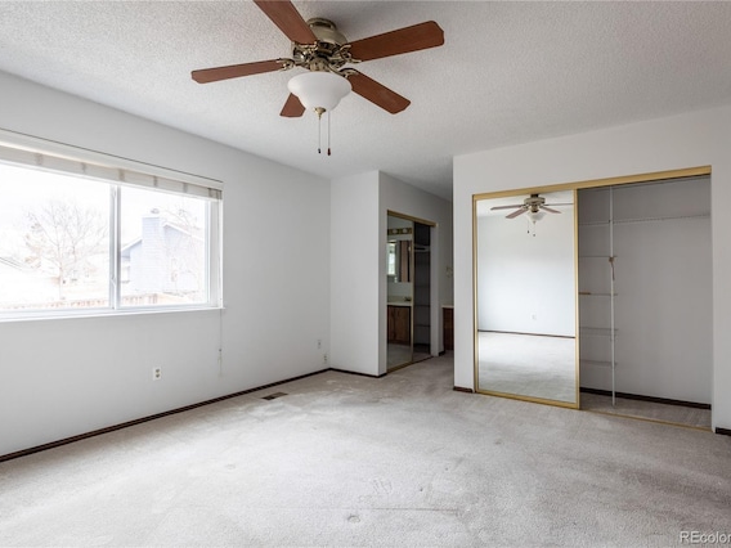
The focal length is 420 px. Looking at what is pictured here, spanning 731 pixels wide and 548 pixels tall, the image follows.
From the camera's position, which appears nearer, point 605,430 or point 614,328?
point 605,430

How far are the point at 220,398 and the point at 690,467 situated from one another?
376 cm

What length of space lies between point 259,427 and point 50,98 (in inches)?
114

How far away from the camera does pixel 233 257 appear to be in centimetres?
426

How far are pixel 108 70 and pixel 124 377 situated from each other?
2.28 metres

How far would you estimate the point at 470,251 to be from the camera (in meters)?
4.54

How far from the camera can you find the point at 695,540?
1.98 m

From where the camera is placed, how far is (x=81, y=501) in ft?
7.24

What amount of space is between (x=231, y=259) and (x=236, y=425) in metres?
1.66

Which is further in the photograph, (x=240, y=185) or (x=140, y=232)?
(x=240, y=185)

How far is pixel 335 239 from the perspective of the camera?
5.60m

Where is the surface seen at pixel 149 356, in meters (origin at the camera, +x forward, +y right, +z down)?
(3.50, -1.84, 0.71)

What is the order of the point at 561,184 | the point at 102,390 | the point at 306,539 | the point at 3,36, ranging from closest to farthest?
1. the point at 306,539
2. the point at 3,36
3. the point at 102,390
4. the point at 561,184

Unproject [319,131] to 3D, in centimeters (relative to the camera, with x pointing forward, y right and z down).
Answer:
(378, -42, -129)

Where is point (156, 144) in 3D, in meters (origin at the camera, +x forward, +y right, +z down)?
(3.59, -1.83, -1.13)

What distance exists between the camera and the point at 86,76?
2.74 metres

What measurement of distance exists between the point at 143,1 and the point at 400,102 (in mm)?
1418

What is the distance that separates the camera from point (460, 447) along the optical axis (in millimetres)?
3018

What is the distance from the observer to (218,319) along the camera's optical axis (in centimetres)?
409

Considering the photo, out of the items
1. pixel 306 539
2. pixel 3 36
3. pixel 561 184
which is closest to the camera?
pixel 306 539

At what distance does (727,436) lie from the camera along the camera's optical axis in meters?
3.29

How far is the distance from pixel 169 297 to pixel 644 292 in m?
4.56
